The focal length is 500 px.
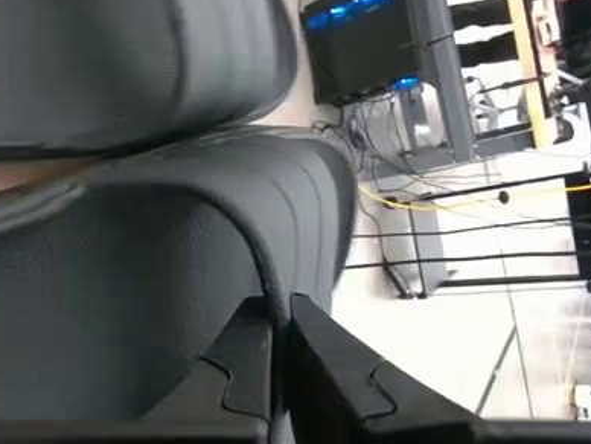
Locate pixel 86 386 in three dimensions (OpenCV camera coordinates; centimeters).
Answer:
(-5.5, 4.3, 12.1)

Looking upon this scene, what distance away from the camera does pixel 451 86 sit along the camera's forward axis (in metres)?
2.283

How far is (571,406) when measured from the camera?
17.916ft

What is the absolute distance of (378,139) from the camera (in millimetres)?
2563

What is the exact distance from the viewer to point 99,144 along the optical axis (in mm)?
129

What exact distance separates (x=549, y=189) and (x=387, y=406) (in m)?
2.759

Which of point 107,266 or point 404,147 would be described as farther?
point 404,147

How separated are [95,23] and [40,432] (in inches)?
4.78

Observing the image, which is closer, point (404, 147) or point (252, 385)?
point (252, 385)

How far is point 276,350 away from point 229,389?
0.95 inches

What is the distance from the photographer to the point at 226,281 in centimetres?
12.5

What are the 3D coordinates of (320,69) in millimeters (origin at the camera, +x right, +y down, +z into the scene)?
(104, -698, 2314)

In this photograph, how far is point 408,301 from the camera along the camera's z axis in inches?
111.09

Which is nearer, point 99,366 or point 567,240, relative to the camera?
point 99,366

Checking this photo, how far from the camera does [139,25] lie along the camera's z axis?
13.0cm

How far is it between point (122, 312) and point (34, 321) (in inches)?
0.88

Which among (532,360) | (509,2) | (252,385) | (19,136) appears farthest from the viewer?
(532,360)

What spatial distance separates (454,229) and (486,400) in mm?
1511

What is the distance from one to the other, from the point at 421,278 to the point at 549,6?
1378 mm

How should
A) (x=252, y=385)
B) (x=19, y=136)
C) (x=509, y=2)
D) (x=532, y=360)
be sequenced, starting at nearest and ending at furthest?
(x=252, y=385)
(x=19, y=136)
(x=509, y=2)
(x=532, y=360)

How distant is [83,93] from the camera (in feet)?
0.415

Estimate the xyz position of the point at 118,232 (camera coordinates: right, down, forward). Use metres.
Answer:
(-0.045, 0.003, 0.121)

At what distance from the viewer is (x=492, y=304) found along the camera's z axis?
163.89 inches
